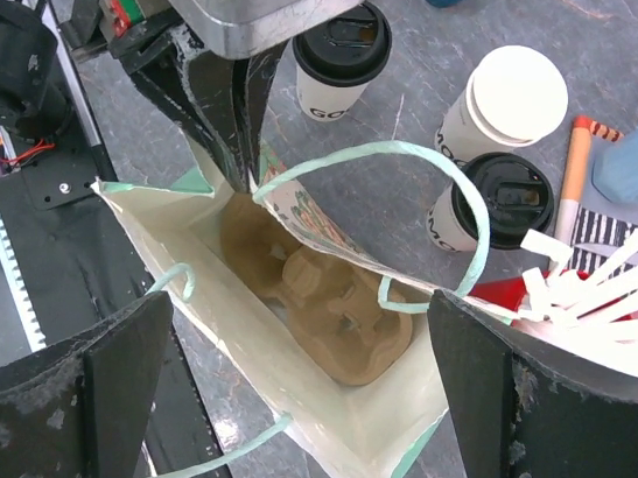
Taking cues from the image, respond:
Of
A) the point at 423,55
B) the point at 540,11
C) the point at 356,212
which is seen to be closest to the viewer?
the point at 356,212

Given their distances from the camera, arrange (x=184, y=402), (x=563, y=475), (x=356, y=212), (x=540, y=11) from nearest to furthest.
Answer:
1. (x=563, y=475)
2. (x=184, y=402)
3. (x=356, y=212)
4. (x=540, y=11)

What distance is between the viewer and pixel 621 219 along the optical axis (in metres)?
0.544

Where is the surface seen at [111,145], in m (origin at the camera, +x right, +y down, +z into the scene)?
(-0.221, -0.100, 0.476)

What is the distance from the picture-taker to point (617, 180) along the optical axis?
1.656 ft

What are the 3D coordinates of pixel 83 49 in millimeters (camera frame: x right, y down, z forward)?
(-97, -78, 182)

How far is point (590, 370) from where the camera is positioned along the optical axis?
85 millimetres

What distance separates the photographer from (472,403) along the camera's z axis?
0.372 ft

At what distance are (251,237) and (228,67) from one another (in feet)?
0.943

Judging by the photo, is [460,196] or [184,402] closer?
[460,196]

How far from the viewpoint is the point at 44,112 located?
0.418 m

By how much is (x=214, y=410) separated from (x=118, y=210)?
295 mm

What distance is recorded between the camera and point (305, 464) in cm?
44.9

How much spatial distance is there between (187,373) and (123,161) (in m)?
0.231

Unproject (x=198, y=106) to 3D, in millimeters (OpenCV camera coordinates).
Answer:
(-45, -50, 170)

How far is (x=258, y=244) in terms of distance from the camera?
0.441 m

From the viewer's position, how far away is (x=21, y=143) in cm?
45.1

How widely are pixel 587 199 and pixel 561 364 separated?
20.96 inches

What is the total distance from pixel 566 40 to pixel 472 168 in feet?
1.035

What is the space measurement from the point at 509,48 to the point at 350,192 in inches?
8.07

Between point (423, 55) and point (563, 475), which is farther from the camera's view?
point (423, 55)

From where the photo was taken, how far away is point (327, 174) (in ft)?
1.653

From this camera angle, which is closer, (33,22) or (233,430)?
(33,22)
